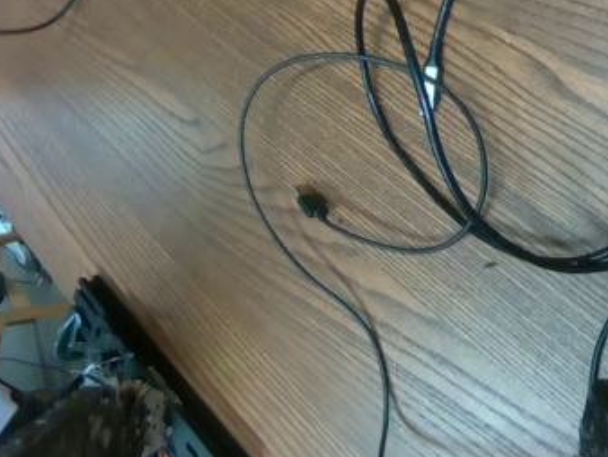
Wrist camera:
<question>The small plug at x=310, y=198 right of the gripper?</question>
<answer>nope</answer>
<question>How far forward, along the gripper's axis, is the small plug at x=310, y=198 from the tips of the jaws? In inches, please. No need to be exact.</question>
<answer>11 inches</answer>
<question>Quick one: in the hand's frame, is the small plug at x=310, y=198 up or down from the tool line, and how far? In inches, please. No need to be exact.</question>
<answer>down: 4 inches</answer>
